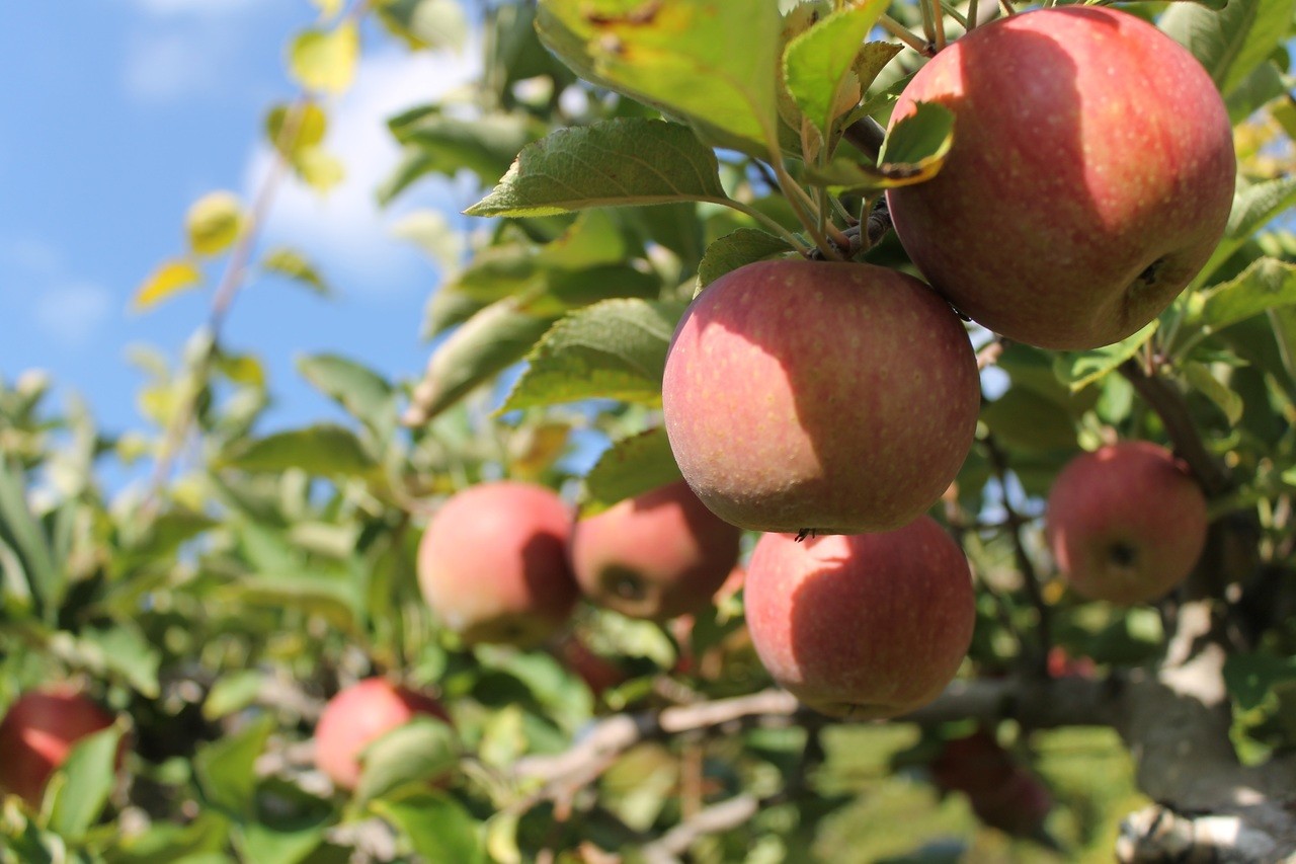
<question>Please give distance of the apple @ (818, 397) from the thin branch @ (1180, 427). Report lengths in inches.</question>
<answer>9.8</answer>
<question>Please identify which of the green leaf @ (606, 170) and the thin branch @ (1180, 427) is nearest the camera.</question>
<answer>green leaf</answer>
<question>Can you measure the green leaf @ (606, 170) to pixel (997, 159)? Report lengths in inches.</question>
<answer>3.9</answer>
<question>Verify: pixel (691, 572) has smaller depth from the camera than the apple @ (818, 397).</question>
<answer>no</answer>
<question>Quick sanity check: pixel (1200, 644) more than 20 in out from the camera?</question>
<answer>yes</answer>
<question>Quick one: depth of pixel (997, 159)? Report lengths in inches.</question>
<answer>15.1</answer>
<question>How far do you reckon pixel (887, 655) is from pixel (1200, 644)? Report lengths in inches.</question>
<answer>9.2</answer>
<question>How far back from the lens is pixel (887, 655)? Report lengths in inches.</question>
<answer>20.0</answer>
